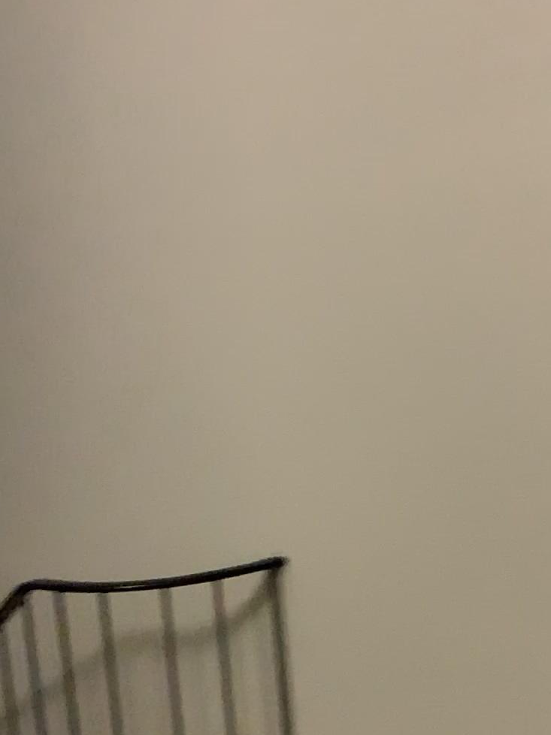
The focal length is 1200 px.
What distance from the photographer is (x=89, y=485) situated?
3.17 m

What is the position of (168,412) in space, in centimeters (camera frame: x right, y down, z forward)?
(-26, 11, 290)

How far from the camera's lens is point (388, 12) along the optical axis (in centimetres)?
229

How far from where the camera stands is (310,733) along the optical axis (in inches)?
104

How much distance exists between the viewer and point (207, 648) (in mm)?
2927

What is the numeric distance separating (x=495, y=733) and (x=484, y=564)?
336 millimetres

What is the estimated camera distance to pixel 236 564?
9.01ft

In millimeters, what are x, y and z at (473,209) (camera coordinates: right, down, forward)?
(358, -285, 2186)

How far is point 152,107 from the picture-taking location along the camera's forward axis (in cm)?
283

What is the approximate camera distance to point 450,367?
7.40ft

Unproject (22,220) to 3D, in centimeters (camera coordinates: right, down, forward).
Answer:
(-67, -38, 328)

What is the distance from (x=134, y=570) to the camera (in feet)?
10.1

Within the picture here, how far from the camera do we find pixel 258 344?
264cm
